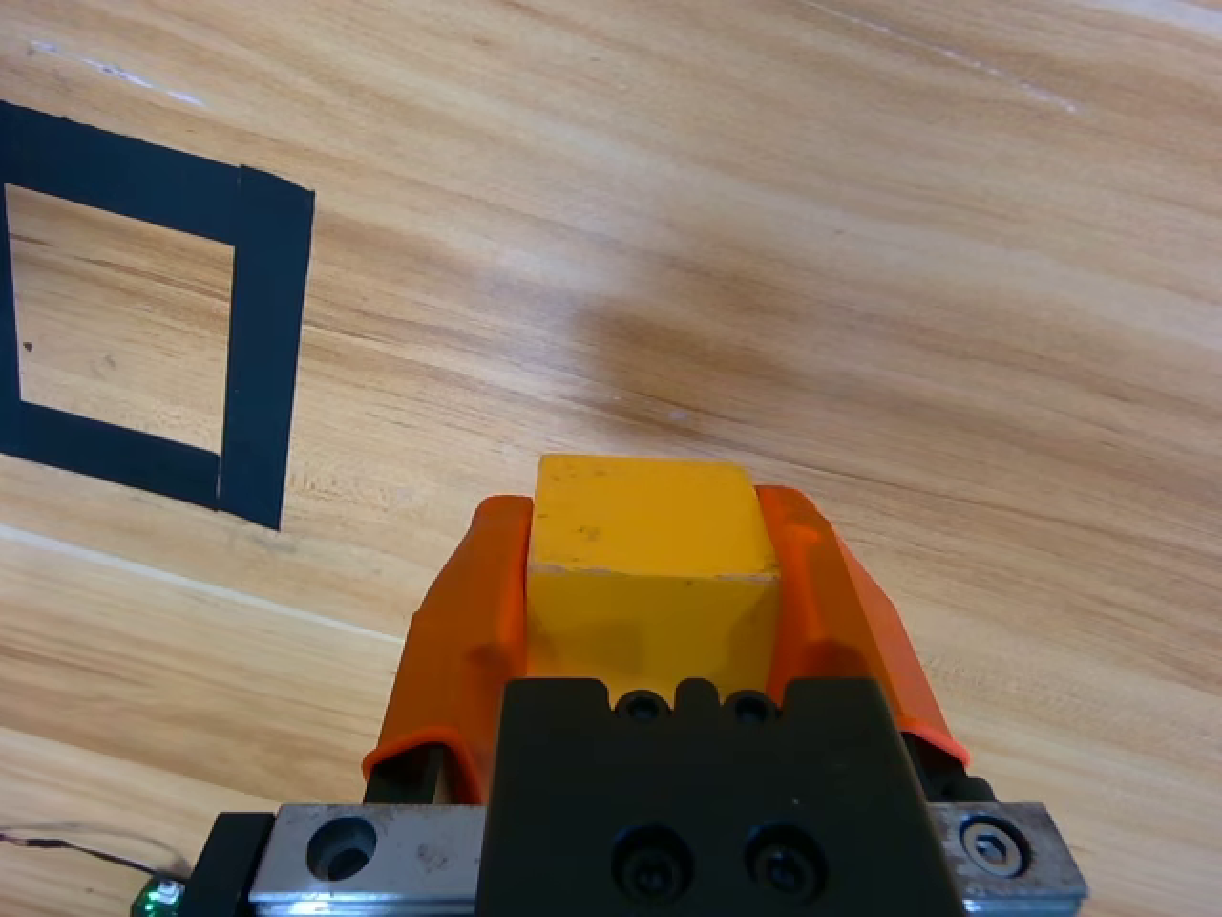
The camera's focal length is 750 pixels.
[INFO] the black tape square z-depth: 191 mm
